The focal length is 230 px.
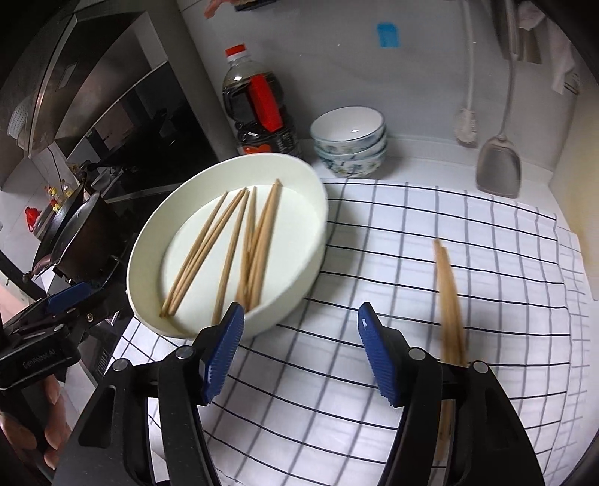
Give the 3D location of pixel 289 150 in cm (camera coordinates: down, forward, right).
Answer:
(-17.6, 35.7, -1.8)

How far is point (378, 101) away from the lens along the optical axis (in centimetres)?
31.0

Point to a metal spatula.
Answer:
[499, 165]

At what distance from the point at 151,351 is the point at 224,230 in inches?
8.28

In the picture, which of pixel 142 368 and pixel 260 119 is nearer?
pixel 142 368

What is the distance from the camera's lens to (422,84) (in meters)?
0.25

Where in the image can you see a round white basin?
(303, 254)

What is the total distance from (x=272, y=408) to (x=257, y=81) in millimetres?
404

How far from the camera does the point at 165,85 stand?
0.27 meters

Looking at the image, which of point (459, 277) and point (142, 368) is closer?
point (142, 368)

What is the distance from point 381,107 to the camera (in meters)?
0.32

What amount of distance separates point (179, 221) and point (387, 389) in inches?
15.27

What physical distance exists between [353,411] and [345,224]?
229 mm

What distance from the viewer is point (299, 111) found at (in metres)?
0.37

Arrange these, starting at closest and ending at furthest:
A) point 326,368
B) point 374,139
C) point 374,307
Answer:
point 326,368
point 374,307
point 374,139

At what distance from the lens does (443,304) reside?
212 millimetres

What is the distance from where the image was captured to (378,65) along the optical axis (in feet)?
0.84

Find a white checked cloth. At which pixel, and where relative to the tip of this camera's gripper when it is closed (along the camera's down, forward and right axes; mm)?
[431,299], offset (13, 93, 143)

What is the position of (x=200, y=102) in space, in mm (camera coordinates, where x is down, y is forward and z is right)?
(-286, 331, -187)

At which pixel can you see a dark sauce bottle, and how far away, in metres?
[258,108], 0.293 metres

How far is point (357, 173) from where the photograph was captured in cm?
32.5
